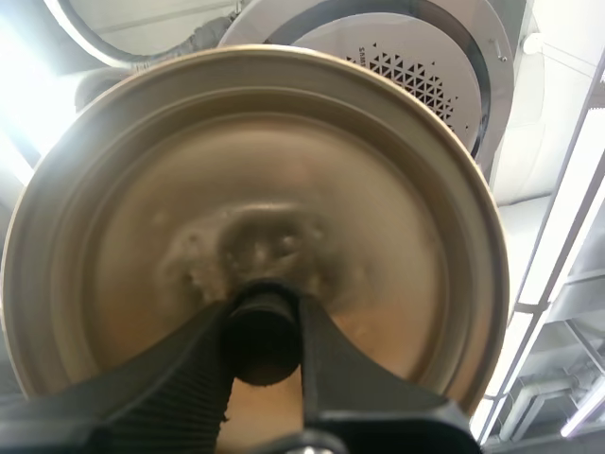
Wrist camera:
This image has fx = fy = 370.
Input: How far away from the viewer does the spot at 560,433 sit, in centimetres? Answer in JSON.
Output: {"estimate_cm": 377.2}
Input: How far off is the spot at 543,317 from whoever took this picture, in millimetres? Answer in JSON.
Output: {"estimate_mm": 1969}
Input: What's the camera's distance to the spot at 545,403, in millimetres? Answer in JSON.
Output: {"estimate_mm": 3546}
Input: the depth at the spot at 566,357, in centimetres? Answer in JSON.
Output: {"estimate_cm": 313.2}
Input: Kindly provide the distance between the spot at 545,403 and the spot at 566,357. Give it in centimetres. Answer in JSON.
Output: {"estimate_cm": 73.6}
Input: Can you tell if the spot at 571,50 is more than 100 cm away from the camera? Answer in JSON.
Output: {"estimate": true}
